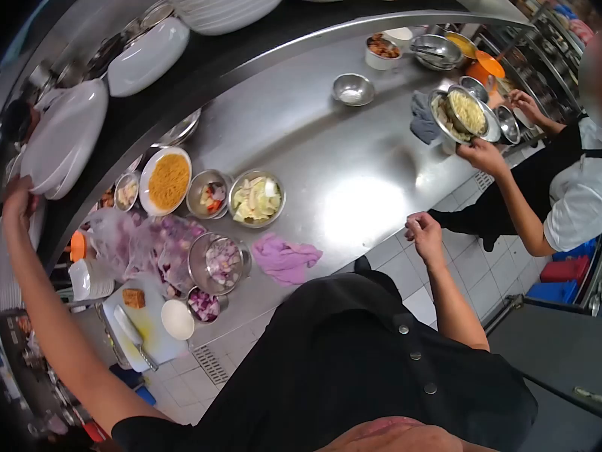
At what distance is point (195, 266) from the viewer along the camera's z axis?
2.248 ft

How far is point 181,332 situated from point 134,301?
0.790ft

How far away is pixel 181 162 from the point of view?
2.409ft

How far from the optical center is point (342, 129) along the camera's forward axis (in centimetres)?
75.0

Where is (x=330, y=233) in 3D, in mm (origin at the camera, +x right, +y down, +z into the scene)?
(88, 22, 704)

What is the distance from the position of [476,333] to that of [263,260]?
0.583 metres

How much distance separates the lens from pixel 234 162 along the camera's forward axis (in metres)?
0.775

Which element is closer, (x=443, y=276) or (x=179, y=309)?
(x=443, y=276)

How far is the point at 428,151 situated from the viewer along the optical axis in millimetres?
735

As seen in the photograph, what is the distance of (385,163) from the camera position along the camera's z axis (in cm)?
74.6

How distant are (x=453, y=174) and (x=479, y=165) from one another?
337mm

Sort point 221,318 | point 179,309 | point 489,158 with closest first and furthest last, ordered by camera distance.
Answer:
point 489,158 < point 179,309 < point 221,318

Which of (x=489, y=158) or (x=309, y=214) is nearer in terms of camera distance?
(x=489, y=158)

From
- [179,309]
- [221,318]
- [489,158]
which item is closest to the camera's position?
[489,158]

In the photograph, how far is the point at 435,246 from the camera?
1.491 ft

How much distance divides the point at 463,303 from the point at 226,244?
0.688 metres

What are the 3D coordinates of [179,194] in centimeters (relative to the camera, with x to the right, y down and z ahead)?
(-42.7, -11.2, 73.0)

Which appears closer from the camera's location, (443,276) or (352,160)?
(443,276)

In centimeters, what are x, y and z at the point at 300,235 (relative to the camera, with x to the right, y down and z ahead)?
(-0.3, 2.9, 71.5)

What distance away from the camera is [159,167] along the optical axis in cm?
72.8

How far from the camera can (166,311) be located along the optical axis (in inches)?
24.85

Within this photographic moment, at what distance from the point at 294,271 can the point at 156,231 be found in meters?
0.511

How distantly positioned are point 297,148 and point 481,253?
1.763 meters
